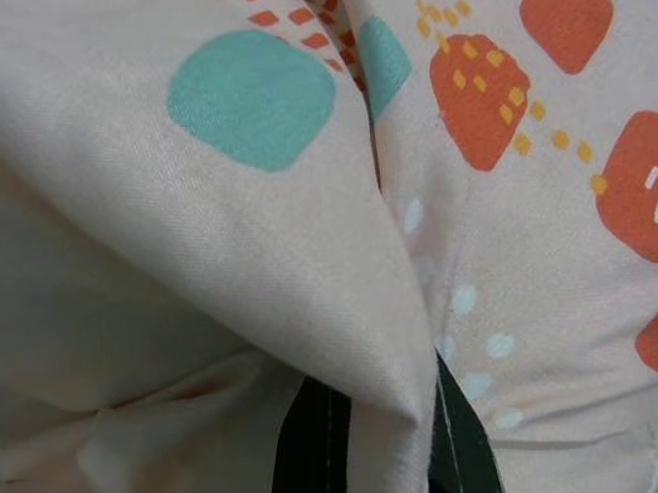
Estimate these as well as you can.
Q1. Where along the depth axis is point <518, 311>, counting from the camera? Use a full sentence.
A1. Point <518, 311> appears at a camera distance of 10.4 cm.

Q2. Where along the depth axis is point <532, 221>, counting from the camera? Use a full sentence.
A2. Point <532, 221> appears at a camera distance of 10.5 cm.

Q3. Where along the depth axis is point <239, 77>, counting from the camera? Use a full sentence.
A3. Point <239, 77> appears at a camera distance of 7.4 cm.

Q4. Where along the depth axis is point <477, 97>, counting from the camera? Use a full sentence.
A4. Point <477, 97> appears at a camera distance of 10.4 cm.

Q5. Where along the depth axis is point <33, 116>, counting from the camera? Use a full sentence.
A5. Point <33, 116> appears at a camera distance of 6.5 cm.

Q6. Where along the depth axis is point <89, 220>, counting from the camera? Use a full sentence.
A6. Point <89, 220> appears at a camera distance of 6.4 cm.

